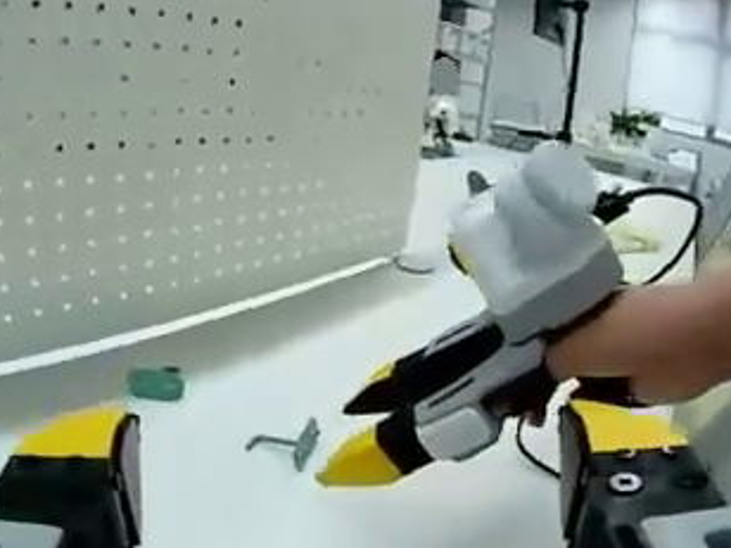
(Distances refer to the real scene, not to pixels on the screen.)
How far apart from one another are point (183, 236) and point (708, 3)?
20.385ft

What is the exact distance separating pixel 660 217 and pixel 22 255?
54.35 inches

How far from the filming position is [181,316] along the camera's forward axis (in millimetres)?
450

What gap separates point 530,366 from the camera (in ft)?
0.70

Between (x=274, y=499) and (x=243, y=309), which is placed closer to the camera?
(x=274, y=499)

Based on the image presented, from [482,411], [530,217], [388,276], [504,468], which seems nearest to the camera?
[530,217]

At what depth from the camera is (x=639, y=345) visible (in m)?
0.21

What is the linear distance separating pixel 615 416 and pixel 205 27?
0.39m

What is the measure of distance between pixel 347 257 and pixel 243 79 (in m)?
0.28

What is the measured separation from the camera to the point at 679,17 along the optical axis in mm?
4375

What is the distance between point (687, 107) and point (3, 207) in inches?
239.40

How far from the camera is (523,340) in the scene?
0.22m

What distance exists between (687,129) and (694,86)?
1.638 feet

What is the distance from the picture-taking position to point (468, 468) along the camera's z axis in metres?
0.34

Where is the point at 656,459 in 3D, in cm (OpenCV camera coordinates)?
(5.5, 3.8, 8.0)

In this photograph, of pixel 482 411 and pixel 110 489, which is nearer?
pixel 110 489

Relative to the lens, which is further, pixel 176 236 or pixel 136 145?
pixel 176 236

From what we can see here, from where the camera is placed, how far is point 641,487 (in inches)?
2.83

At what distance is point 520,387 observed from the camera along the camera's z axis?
22.1cm

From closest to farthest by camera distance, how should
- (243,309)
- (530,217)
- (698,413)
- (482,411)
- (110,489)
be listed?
1. (110,489)
2. (530,217)
3. (482,411)
4. (698,413)
5. (243,309)

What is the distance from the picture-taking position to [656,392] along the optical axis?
222mm

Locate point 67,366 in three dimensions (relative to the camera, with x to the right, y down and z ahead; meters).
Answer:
(-0.241, 0.087, 0.359)

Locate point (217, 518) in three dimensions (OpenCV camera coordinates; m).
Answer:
(-0.085, 0.150, 0.268)
